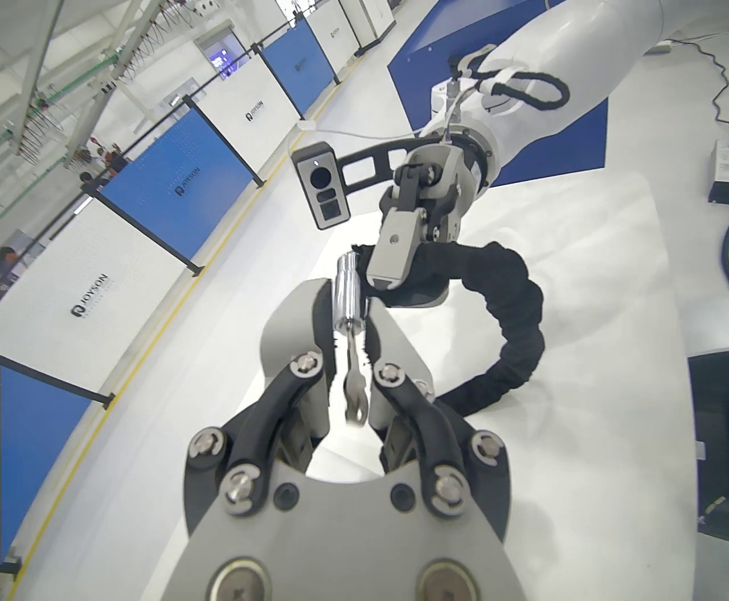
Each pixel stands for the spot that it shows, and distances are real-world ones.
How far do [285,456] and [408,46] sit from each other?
85.6cm

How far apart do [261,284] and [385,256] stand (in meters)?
1.89

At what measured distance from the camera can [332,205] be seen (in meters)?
0.24

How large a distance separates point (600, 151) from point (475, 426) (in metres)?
0.66

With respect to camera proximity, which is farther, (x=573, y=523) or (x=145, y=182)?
(x=145, y=182)

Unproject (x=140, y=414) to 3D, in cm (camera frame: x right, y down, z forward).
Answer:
(-144.3, 75.6, 181.8)

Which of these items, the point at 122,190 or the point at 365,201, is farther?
the point at 122,190

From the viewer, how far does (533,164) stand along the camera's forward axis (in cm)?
61.6

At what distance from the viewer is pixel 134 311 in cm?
237.1

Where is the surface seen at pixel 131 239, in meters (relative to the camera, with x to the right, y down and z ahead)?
(-1.927, -0.585, 2.342)

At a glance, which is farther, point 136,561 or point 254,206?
point 254,206

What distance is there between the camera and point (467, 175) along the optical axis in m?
0.19

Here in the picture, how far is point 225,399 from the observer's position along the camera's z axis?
4.788 feet

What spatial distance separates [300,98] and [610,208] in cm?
455.7

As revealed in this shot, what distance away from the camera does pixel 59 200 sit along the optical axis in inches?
152.37

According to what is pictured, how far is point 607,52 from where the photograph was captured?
0.18 metres

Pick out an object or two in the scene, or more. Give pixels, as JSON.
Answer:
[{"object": "sleeved chain", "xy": [524, 307]}]

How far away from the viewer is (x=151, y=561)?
1111mm
